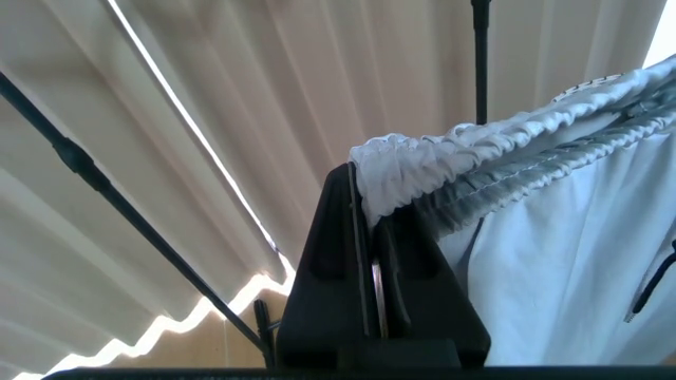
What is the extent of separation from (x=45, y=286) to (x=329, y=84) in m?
0.993

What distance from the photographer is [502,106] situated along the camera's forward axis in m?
1.101

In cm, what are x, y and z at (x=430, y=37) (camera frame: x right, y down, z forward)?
(24.1, -37.9, 87.8)

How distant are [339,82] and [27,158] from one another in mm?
732

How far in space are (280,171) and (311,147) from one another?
115 millimetres

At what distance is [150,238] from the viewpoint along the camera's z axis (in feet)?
2.209

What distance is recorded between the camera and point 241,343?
3.848 feet

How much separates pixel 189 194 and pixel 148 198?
10.6 cm

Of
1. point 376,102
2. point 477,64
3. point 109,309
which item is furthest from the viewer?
point 109,309

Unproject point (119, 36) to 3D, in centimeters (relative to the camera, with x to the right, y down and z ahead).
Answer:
(-42.0, -29.6, 68.0)

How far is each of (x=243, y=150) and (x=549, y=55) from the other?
94.6 centimetres

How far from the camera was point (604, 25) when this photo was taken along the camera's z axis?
1047 millimetres

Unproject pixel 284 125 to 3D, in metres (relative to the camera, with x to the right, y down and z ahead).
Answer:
(-0.130, -0.163, 0.907)

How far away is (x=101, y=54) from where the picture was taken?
0.700 metres

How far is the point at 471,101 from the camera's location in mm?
1038

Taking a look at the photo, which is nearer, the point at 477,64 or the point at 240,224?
the point at 477,64

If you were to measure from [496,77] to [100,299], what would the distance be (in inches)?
55.38

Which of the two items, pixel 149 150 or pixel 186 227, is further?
pixel 186 227

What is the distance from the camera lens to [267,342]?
1.104 metres

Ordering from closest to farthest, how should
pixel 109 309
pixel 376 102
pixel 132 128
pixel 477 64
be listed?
1. pixel 477 64
2. pixel 132 128
3. pixel 376 102
4. pixel 109 309

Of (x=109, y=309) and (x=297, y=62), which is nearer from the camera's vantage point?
(x=297, y=62)

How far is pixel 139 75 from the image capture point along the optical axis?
0.737 m

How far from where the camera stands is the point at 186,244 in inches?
41.49
